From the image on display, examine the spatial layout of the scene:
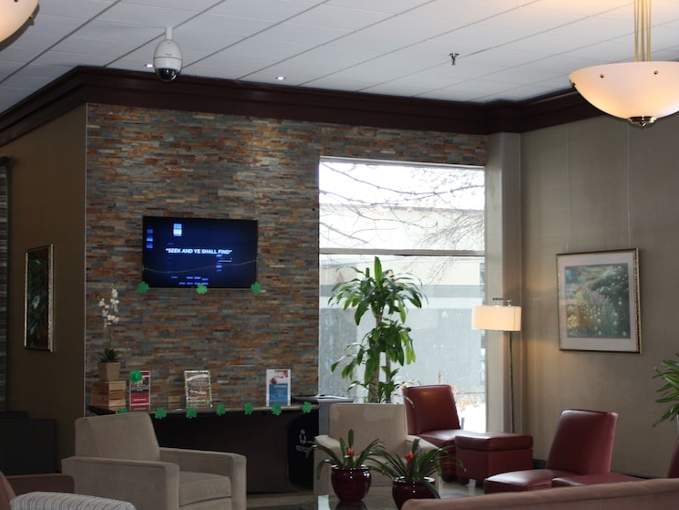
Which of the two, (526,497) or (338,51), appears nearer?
(526,497)

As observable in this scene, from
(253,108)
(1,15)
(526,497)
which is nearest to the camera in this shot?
(526,497)

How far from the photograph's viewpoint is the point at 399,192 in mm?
10078

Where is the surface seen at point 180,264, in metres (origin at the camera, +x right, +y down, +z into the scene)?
(-1.33, 0.08, 8.75)

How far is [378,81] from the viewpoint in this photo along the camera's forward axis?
30.0 ft

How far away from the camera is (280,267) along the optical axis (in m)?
9.20

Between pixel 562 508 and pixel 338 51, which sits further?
pixel 338 51

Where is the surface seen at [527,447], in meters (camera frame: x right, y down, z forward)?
(1.62, 1.66, 8.88)

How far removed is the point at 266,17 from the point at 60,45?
176 centimetres

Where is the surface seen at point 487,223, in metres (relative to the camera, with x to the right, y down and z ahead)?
(1.48, -0.32, 10.39)

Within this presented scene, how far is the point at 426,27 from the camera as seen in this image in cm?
731

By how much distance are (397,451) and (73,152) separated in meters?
3.75

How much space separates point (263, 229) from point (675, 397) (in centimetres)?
373

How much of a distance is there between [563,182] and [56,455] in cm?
523

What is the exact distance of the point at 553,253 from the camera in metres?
9.85

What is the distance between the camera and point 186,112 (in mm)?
8918

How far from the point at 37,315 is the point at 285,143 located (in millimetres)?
2834

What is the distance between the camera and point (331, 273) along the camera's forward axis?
9.73 meters

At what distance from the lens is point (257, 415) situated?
8.64 m

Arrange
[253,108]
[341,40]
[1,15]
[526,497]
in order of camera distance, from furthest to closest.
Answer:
[253,108] > [341,40] > [1,15] > [526,497]

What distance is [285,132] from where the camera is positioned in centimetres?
932

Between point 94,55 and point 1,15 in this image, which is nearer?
point 1,15

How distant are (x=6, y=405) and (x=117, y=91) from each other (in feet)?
13.2
